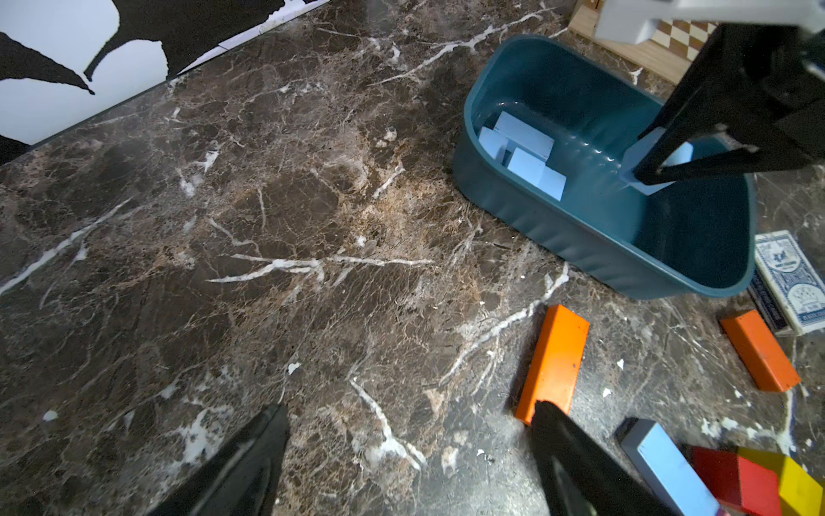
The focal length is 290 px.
Question: From the fingertips, how far forward (along the gripper axis) is the red block at <740, 482> in centimetres?
Answer: Around 4.7 centimetres

Question: Give the lateral move that would center the gripper on the red block at <740, 482>. Report lengths in centimetres.
Answer: Right by 22.9 centimetres

Question: How far should the hand move laterally to line up with the low blue block at <674, 482> in centimetres?
Answer: Right by 19.0 centimetres

Question: distance camera the low blue block at <674, 482>
Report lengths in centimetres.
Answer: Around 20.4 centimetres

Question: Would the jaws have to travel up or down in the wrist-cam image to be aimed directly at the low blue block at <674, 482>?
Answer: Down

